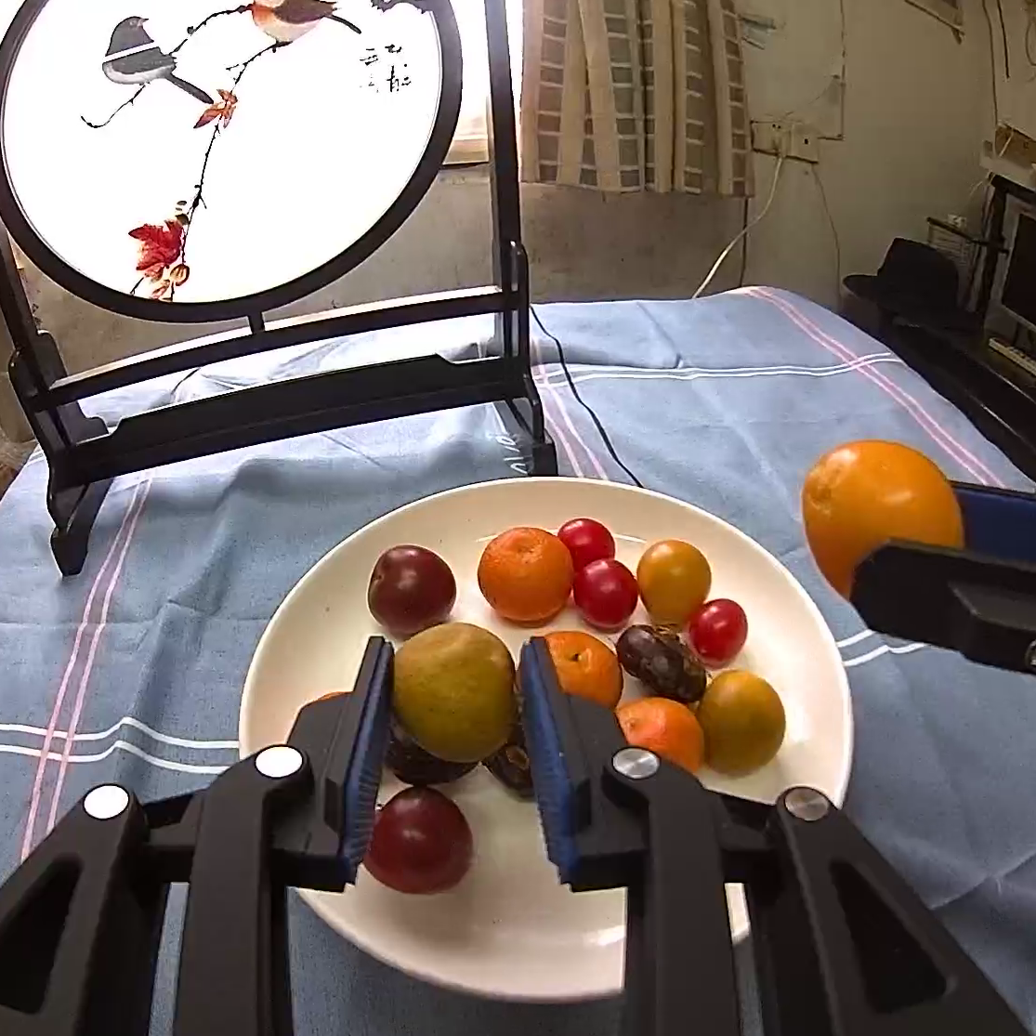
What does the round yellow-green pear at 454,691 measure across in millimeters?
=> ~24 mm
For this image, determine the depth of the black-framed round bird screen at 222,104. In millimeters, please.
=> ~249 mm
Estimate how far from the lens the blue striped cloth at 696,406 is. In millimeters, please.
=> ~432 mm
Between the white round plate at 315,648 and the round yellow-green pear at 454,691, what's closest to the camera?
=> the round yellow-green pear
